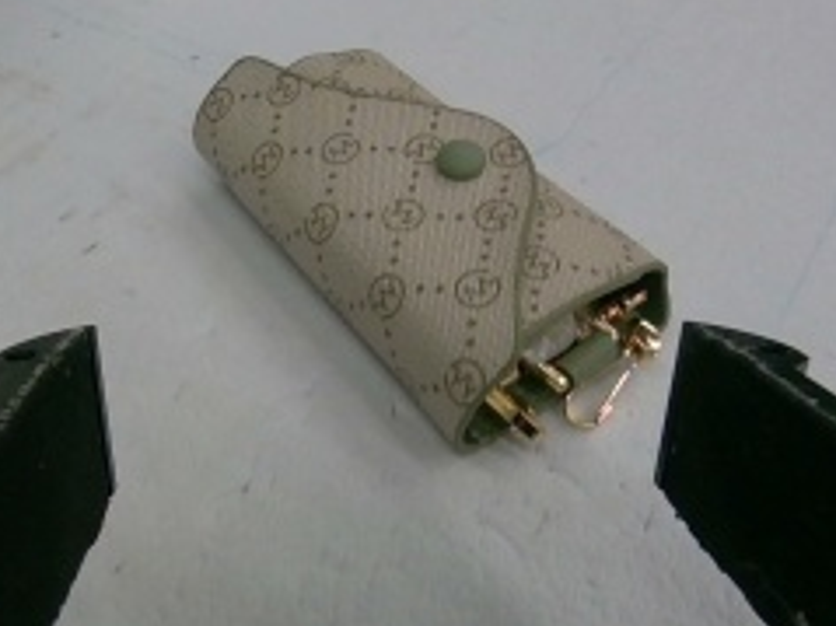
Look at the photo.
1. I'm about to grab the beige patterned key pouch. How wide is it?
0.053 metres
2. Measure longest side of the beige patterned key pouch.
0.116 metres
